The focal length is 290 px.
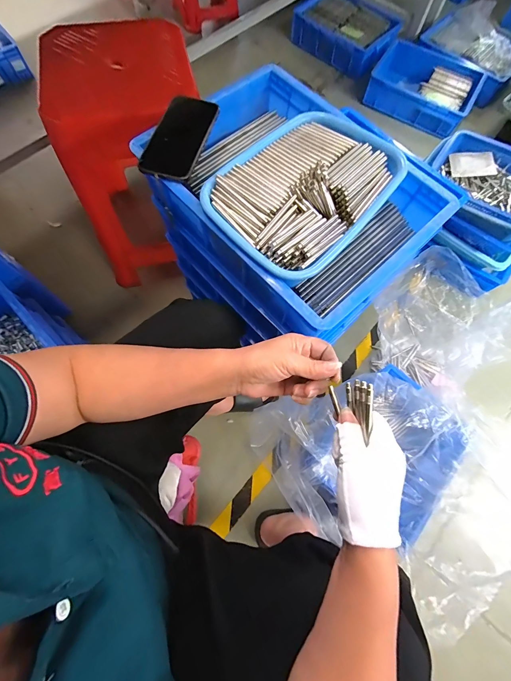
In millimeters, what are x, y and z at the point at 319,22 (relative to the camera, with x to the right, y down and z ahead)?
(278, -1385, 1234)

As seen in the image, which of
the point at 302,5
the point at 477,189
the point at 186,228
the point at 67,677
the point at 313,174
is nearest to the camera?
the point at 67,677

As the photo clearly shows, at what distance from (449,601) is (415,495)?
0.571 ft

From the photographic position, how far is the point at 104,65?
1.754 ft

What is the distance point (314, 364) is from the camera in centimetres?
32.4

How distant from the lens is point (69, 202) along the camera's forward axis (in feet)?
3.341

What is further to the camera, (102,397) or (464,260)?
(464,260)

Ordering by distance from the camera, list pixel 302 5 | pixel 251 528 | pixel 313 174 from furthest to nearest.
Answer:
1. pixel 302 5
2. pixel 251 528
3. pixel 313 174

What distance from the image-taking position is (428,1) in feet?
3.723

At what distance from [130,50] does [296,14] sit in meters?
1.194

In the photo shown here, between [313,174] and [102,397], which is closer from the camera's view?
[102,397]

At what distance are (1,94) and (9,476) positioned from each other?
162.3 centimetres

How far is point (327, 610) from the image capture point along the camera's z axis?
275 millimetres

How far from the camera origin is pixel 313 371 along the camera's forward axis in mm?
321

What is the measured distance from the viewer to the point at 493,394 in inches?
33.66

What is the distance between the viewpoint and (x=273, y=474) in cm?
76.0

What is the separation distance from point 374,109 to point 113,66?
3.646 feet

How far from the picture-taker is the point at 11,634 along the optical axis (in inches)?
6.63

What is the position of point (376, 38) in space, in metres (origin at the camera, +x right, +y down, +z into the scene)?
(0.504, -1.259, 1.181)

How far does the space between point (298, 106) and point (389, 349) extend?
0.634 metres

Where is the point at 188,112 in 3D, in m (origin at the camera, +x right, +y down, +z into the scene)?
(-0.102, -0.348, 0.437)

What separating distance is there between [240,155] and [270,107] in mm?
203

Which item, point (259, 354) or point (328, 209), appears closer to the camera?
point (259, 354)
